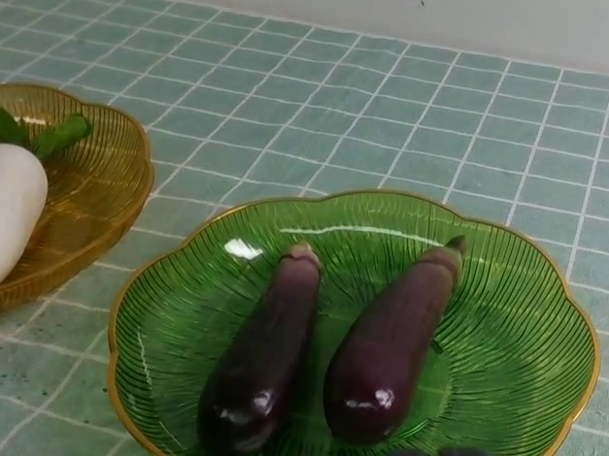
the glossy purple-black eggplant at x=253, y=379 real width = 4cm
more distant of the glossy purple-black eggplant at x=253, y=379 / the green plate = the green plate
